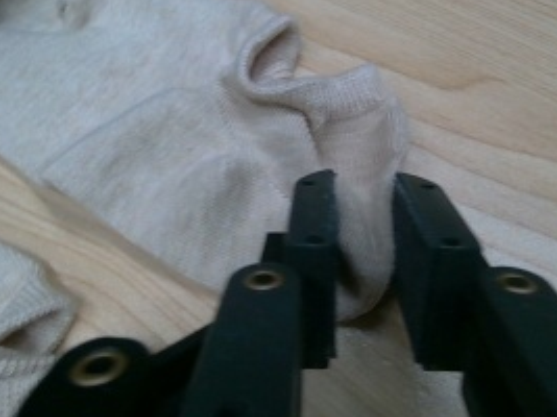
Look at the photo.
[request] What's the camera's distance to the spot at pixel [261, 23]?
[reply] Approx. 132 mm.
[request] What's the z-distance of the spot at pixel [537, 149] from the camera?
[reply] Approx. 118 mm.
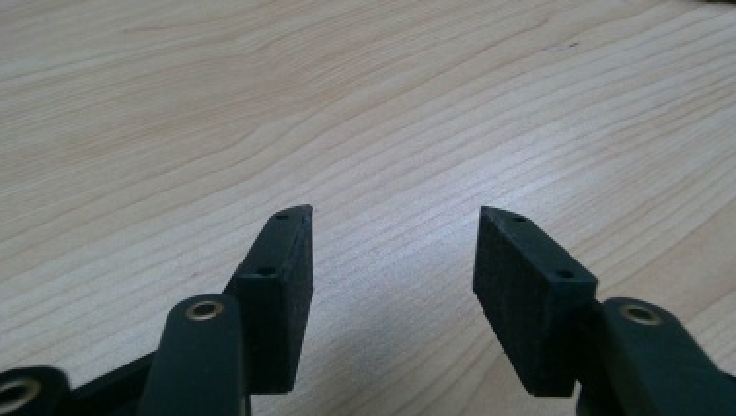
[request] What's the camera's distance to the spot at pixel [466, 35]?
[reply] Approx. 209 mm.
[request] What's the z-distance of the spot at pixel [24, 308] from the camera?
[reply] Approx. 132 mm.
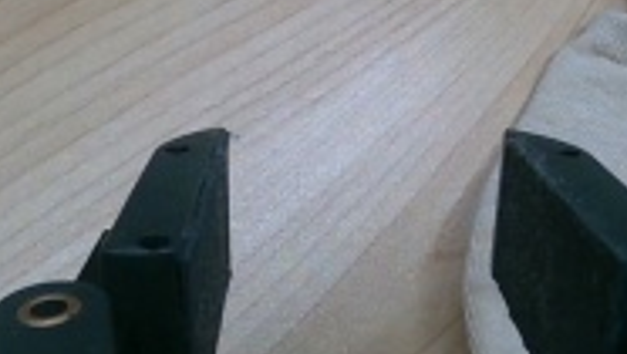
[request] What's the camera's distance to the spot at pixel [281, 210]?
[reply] Approx. 159 mm.
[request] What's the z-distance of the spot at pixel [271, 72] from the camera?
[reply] Approx. 180 mm.
